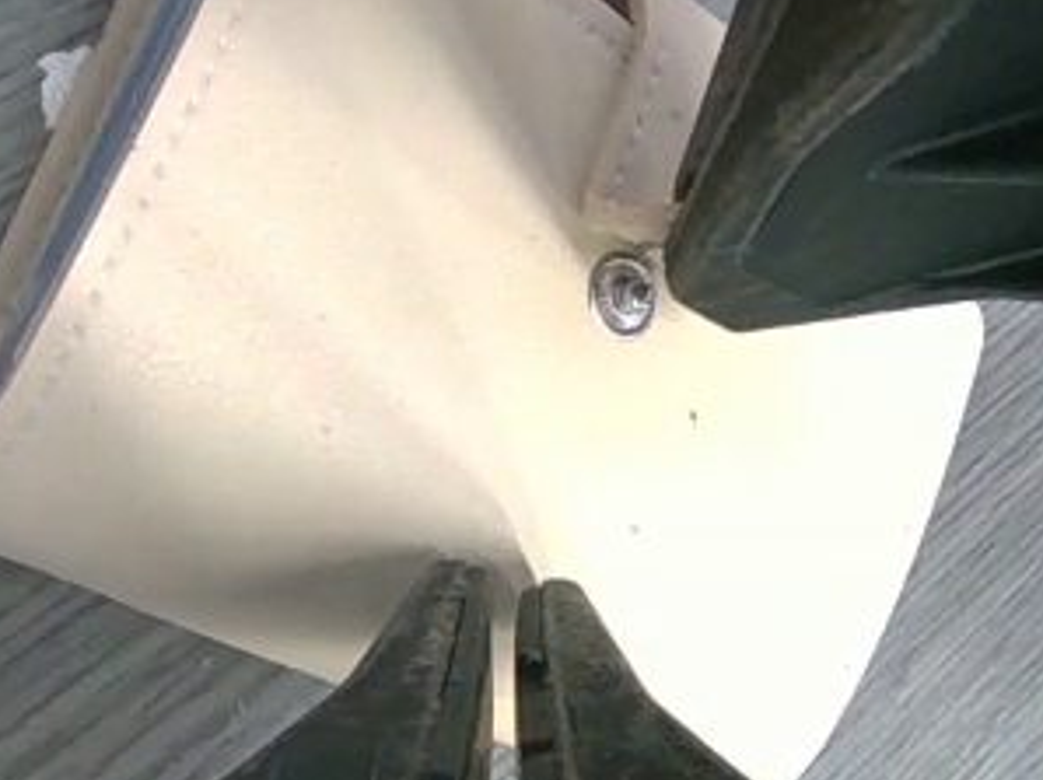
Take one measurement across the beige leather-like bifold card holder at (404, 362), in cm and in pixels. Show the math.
Physical size ≈ 10.4 cm
Edges: (53, 128), (929, 508)
Size in pixels = sqrt((929 - 53)^2 + (508 - 128)^2) = 955 px
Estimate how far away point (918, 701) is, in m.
0.219
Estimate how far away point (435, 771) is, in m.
0.093
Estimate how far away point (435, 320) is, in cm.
14.0
